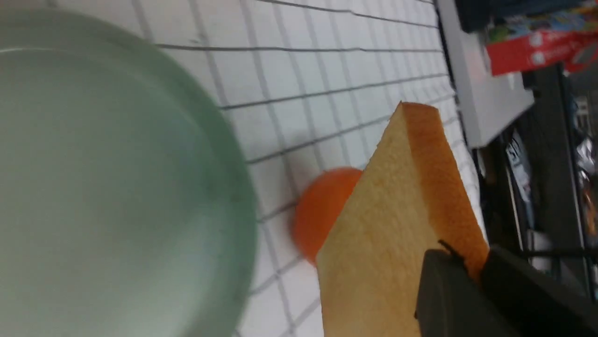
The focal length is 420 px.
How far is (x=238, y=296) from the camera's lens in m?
0.252

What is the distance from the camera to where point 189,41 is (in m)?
0.280

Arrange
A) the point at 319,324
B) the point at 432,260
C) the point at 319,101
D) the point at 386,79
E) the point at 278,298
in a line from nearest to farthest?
the point at 432,260
the point at 278,298
the point at 319,324
the point at 319,101
the point at 386,79

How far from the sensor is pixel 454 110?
767mm

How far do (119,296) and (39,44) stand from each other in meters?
0.123

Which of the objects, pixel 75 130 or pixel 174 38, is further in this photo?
pixel 174 38

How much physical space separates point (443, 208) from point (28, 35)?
189 millimetres

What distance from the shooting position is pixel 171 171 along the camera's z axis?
0.798ft

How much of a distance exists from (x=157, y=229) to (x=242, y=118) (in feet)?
0.361

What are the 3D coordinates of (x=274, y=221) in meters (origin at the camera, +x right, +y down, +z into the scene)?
(-0.020, 0.036, 0.314)

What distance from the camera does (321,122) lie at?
395 millimetres

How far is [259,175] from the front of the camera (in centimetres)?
31.0

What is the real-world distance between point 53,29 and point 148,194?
0.296 ft

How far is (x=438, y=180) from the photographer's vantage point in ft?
0.459

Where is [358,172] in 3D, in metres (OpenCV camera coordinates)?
(0.043, -0.001, 0.325)

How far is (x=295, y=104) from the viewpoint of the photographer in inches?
14.41

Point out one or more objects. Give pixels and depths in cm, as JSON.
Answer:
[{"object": "plate", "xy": [94, 187], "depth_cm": 20.6}, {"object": "toast", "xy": [383, 224], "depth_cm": 16.8}]

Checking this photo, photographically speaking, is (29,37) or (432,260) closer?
(432,260)
